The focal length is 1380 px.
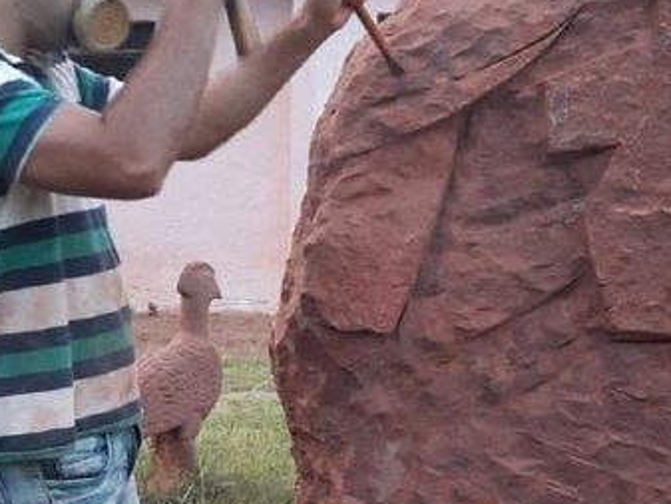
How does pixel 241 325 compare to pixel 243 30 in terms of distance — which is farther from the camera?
pixel 241 325

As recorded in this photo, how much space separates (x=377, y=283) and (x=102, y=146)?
0.89 m

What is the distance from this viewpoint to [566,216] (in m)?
2.49

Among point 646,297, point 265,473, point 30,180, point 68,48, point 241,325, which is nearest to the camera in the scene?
point 30,180

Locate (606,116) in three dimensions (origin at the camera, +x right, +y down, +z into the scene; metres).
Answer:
(0.48, -0.24, 2.45)

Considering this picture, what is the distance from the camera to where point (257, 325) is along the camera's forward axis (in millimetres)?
9424

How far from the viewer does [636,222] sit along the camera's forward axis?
7.98 ft

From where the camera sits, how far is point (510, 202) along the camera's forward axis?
8.22ft

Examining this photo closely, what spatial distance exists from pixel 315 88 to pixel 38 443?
7.53 meters

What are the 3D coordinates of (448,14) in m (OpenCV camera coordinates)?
(0.21, -0.44, 2.53)

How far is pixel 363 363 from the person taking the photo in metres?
2.53

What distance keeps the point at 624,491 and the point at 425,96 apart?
2.59ft

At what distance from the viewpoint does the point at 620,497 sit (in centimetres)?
250

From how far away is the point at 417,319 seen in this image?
2512 mm

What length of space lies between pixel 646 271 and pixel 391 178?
0.48 m

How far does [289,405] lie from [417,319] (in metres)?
0.31

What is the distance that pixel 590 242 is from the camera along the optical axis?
2.45m

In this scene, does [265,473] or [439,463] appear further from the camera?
[265,473]

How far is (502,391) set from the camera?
252 cm

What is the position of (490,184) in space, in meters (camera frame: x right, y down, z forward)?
(0.28, -0.12, 2.51)

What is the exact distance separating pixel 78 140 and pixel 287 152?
793cm

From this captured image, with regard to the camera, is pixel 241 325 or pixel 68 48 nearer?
pixel 68 48

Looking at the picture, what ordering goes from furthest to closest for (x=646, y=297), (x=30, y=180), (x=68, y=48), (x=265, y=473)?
(x=265, y=473), (x=646, y=297), (x=68, y=48), (x=30, y=180)
